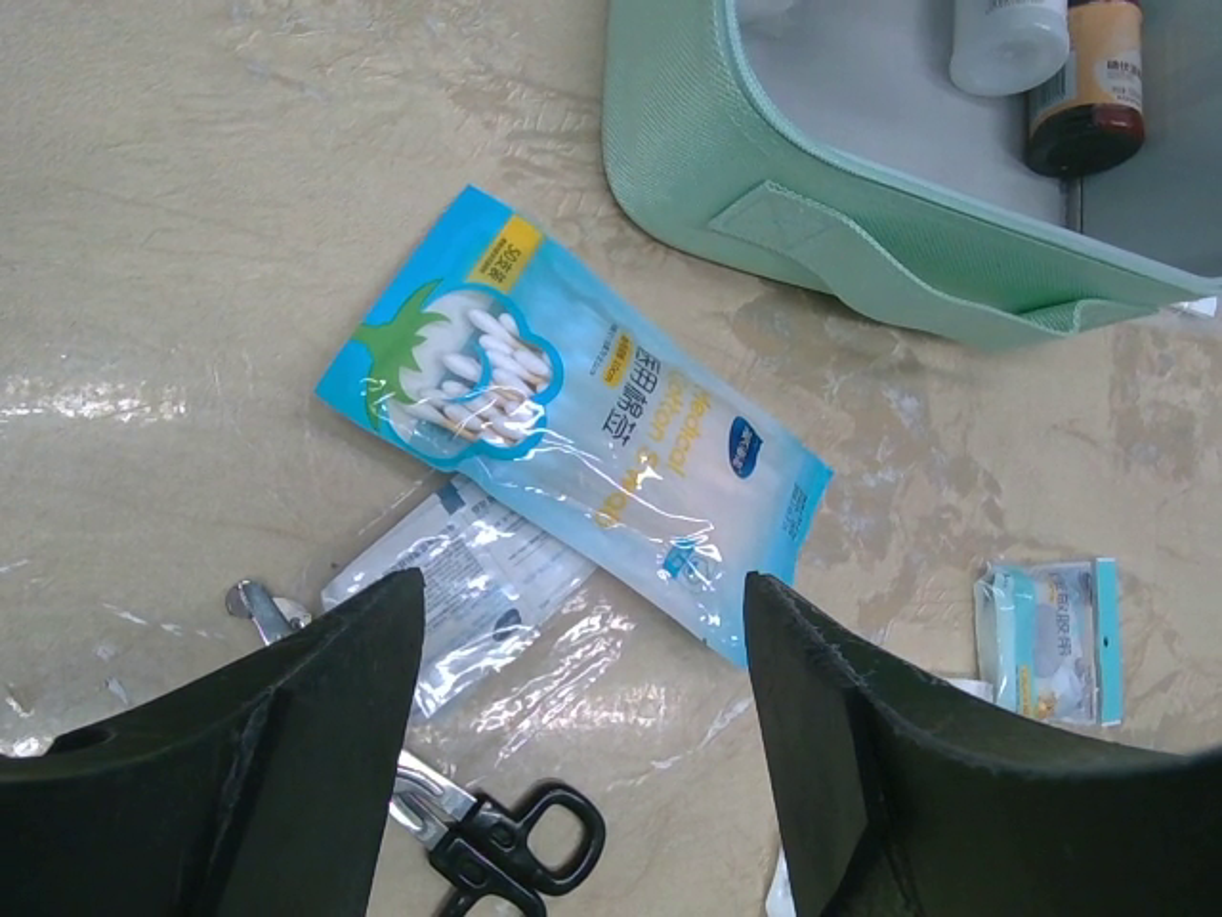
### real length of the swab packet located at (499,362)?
6.7 in.

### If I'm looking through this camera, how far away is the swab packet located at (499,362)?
9.0 in.

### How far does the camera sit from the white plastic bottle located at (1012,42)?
12.0 in.

